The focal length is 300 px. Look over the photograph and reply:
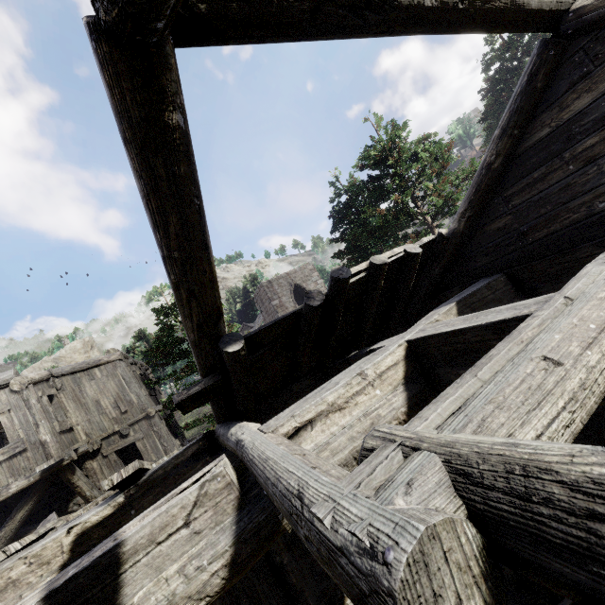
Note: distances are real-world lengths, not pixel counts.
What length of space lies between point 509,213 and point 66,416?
1432cm

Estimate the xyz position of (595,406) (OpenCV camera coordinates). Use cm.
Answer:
(139, 50, 144)

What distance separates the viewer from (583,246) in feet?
12.8

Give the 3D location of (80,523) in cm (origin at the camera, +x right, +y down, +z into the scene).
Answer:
(-298, 297, 407)

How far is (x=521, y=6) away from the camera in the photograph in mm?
3078

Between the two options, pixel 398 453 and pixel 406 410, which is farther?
pixel 406 410

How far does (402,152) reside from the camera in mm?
10641

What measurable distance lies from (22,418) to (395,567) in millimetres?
12001

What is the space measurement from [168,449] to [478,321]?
12.5m

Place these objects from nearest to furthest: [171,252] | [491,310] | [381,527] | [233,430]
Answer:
[381,527] → [171,252] → [491,310] → [233,430]

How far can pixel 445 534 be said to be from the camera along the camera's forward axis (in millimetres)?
922

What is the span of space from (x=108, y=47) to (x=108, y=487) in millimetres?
4868

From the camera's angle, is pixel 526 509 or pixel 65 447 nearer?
pixel 526 509

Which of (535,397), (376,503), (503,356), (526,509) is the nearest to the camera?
(526,509)

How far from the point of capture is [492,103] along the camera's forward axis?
1574 cm

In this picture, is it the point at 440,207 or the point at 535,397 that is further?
the point at 440,207

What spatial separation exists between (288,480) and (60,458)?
10.1 meters

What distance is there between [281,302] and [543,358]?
27.2 metres

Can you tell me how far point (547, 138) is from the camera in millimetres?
3988

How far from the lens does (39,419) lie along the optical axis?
899 cm

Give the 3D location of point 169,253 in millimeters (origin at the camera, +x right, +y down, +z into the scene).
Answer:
(-1180, -433, 2688)

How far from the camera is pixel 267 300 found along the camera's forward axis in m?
28.6

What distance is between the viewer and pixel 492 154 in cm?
444
